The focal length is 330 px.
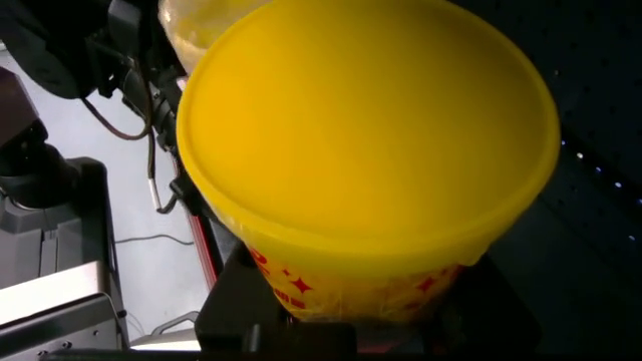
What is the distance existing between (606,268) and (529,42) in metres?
0.197

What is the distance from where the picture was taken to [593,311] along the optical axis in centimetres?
26.9

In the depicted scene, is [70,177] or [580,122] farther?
[70,177]

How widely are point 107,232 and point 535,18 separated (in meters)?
0.591

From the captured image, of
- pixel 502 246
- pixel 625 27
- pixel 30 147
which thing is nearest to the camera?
pixel 625 27

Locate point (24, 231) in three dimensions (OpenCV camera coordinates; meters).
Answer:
(-0.436, 0.077, 0.479)

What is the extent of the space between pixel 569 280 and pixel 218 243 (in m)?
0.321

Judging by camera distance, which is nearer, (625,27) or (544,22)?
(625,27)

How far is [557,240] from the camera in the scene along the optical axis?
0.290 m

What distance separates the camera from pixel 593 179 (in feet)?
0.856

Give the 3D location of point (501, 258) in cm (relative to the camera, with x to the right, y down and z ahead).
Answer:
(17.9, 7.8, 32.2)

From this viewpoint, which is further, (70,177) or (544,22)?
(70,177)

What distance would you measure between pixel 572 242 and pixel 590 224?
2.2cm

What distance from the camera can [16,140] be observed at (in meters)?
0.418

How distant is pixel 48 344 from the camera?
1.362 feet

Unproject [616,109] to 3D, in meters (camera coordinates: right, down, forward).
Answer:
(0.216, -0.051, 0.237)

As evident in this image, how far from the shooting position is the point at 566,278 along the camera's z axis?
0.285 m

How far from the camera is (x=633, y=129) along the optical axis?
23.2 centimetres

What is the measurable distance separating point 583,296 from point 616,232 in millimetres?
62

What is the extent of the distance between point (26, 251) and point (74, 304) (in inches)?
4.71

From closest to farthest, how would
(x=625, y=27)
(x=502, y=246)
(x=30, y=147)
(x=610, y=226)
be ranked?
1. (x=625, y=27)
2. (x=610, y=226)
3. (x=502, y=246)
4. (x=30, y=147)

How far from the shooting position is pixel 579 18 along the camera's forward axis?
0.234m

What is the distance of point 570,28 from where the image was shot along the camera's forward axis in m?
0.242
